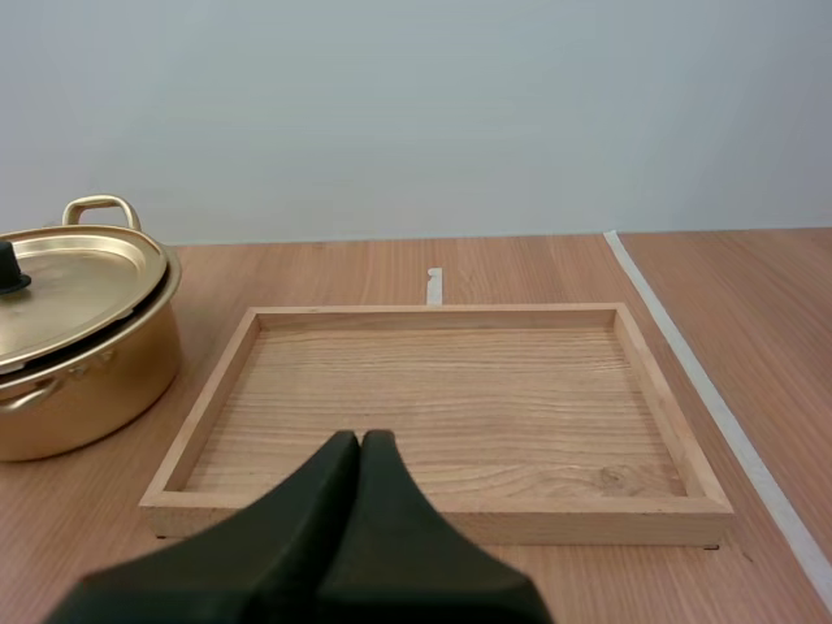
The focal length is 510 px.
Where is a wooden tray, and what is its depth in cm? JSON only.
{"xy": [538, 423], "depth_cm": 27.5}
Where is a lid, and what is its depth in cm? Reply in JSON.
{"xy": [79, 278], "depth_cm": 29.6}
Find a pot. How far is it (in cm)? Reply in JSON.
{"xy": [96, 360], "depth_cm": 25.6}
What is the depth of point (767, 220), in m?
0.457
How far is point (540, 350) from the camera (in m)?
0.324
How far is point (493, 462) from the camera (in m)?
0.255
